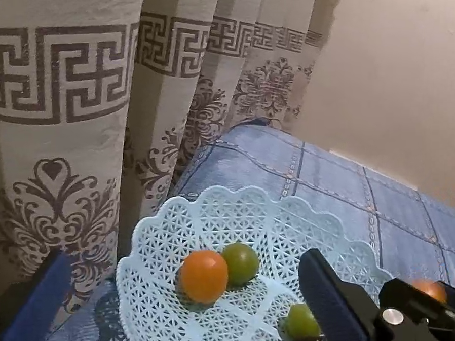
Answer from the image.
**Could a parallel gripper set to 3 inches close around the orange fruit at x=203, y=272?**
yes

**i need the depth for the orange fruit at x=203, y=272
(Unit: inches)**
8.7 inches

